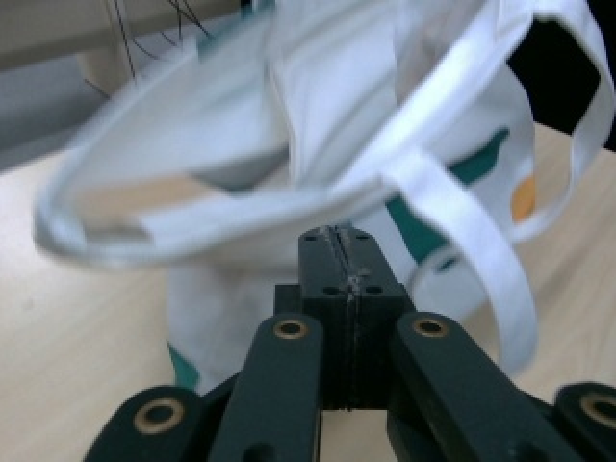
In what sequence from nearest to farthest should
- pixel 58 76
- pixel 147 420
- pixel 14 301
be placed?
pixel 147 420
pixel 14 301
pixel 58 76

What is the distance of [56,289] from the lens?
34.3 cm

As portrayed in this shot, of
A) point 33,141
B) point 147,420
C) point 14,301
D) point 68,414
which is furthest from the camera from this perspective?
point 33,141

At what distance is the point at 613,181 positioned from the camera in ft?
1.60

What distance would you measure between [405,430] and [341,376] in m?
0.01

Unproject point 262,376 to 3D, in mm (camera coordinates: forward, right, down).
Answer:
(60, -7, 21)

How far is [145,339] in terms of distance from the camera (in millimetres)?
315

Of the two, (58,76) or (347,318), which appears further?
(58,76)

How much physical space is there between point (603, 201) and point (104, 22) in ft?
6.26

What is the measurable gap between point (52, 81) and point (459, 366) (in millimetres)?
2725

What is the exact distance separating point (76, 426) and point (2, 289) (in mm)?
148

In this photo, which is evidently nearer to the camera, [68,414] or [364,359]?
[364,359]

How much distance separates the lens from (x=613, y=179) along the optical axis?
489 mm

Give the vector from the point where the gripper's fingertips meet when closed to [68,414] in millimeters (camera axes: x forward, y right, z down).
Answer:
(158, -166, 114)

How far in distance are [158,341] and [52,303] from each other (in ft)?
0.33

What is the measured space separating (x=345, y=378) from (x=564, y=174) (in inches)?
20.32

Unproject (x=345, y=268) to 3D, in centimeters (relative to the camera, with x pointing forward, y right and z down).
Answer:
(9.1, 0.8, 0.8)

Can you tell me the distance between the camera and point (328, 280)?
85 mm

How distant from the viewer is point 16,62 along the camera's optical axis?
1601 millimetres

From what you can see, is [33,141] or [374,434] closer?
[374,434]

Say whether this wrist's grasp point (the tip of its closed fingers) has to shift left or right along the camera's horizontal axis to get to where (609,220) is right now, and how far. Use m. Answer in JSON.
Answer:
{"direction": "right", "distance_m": 0.306}

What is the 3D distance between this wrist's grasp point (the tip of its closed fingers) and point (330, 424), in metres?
0.20

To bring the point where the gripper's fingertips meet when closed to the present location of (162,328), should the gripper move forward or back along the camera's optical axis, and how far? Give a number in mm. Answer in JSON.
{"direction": "forward", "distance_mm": 209}

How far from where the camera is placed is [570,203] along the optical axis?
457 mm

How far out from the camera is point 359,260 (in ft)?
0.31

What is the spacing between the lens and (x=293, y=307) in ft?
0.30

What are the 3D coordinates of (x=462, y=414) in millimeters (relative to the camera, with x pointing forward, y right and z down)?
(52, 19, 23)
